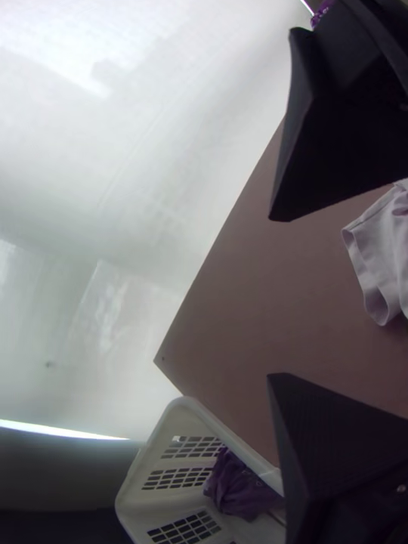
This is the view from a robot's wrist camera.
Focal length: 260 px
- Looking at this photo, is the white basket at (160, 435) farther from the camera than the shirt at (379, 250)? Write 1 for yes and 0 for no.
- 1
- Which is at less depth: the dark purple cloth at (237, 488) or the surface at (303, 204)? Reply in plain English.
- The closer one is the surface at (303, 204).
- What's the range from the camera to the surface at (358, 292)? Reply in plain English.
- Maybe 0.302 meters.
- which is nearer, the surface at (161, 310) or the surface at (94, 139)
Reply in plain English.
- The surface at (94, 139), it seems.
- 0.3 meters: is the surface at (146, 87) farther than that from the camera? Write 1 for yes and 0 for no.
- 1
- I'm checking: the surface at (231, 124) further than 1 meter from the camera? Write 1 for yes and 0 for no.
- 0
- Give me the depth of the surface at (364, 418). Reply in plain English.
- 0.062 meters or so.
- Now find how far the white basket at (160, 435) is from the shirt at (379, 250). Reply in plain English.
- Just about 0.488 meters.
